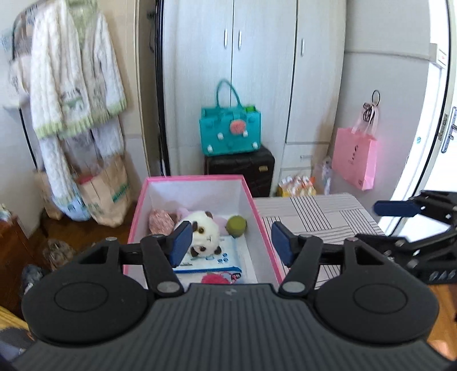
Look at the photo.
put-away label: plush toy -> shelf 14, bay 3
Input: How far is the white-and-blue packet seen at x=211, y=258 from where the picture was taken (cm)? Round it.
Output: 35 centimetres
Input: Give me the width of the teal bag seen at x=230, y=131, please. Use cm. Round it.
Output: 29 centimetres
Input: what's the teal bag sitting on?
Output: The teal bag is sitting on top of a black box-like unit in front of the white cabinets.
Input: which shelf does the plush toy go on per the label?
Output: The label says the plush toy goes on shelf 14.
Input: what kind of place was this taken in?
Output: It looks like an indoor room with tall white cabinet doors along the back.
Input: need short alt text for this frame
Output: A black gripper reaches toward an open box of small items in a room with white cabinets.
